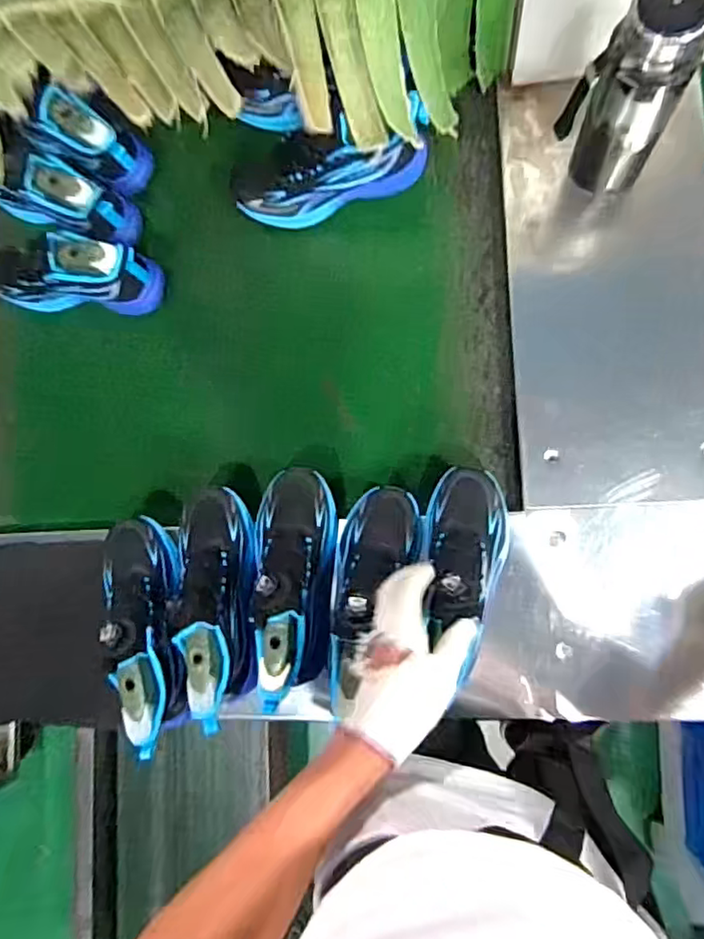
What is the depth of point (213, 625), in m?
0.644
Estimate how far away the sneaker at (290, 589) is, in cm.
68.2
